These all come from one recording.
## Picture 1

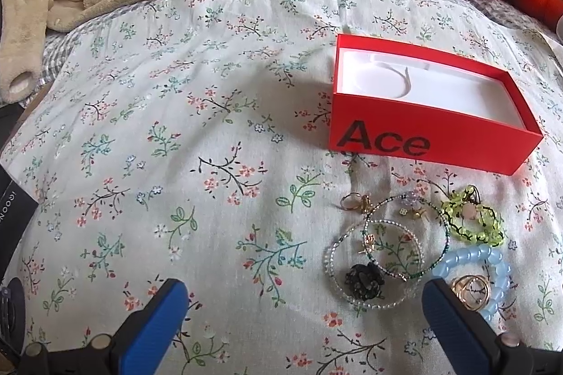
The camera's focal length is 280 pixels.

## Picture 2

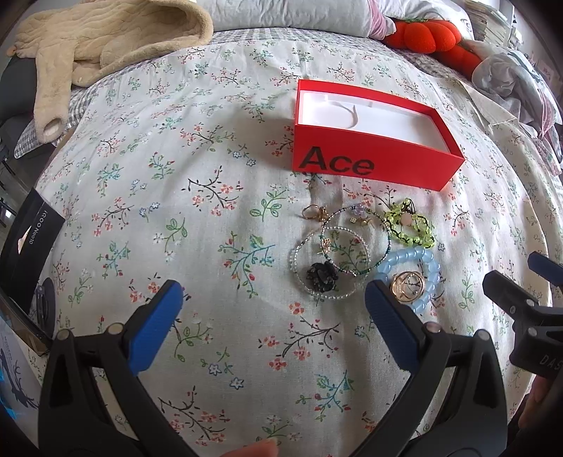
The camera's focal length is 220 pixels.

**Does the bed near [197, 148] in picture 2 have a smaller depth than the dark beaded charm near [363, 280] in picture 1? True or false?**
false

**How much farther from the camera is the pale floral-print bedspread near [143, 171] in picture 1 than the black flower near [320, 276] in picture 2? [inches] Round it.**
2

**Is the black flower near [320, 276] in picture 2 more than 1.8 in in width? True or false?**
false

